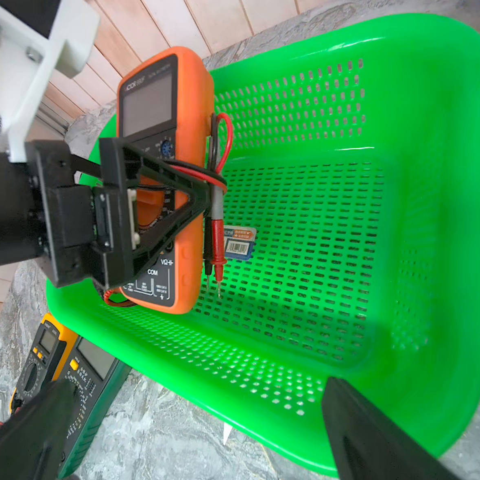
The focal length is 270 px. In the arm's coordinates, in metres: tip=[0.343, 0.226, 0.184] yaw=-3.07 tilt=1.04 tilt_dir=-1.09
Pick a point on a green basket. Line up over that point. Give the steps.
Green basket: pixel (363, 110)
Going straight down, the gripper lands at: (294, 390)
Error right in the picture ≈ 0.083 m
Error up in the picture ≈ 0.203 m
Picture right, in the arm's axes = (cos(yaw), sin(yaw)) = (cos(-3.07), sin(-3.07)) = (-0.997, -0.072)
Picture up, in the arm's axes = (-sin(yaw), cos(yaw)) = (0.072, -0.997)
Move = error right * picture right + error up * picture up = 0.083 * (-0.997, -0.072) + 0.203 * (0.072, -0.997) = (-0.068, -0.208) m
Target = tip + move = (0.343, 0.226) + (-0.068, -0.208) = (0.275, 0.018) m
Distance to move = sqrt((-0.068)^2 + (-0.208)^2) = 0.219 m
Lined up before moving (within 0.02 m)? 0.219 >= 0.02, so no
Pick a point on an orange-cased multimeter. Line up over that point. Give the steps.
Orange-cased multimeter: pixel (164, 92)
Going straight down, the gripper lands at: (294, 390)
Error right in the picture ≈ -0.036 m
Error up in the picture ≈ 0.179 m
Picture right, in the arm's axes = (cos(yaw), sin(yaw)) = (cos(-3.07), sin(-3.07)) = (-0.997, -0.072)
Picture up, in the arm's axes = (-sin(yaw), cos(yaw)) = (0.072, -0.997)
Move = error right * picture right + error up * picture up = -0.036 * (-0.997, -0.072) + 0.179 * (0.072, -0.997) = (0.049, -0.176) m
Target = tip + move = (0.343, 0.226) + (0.049, -0.176) = (0.392, 0.050) m
Distance to move = sqrt(0.049^2 + (-0.176)^2) = 0.183 m
Lined up before moving (within 0.02 m)? 0.183 >= 0.02, so no
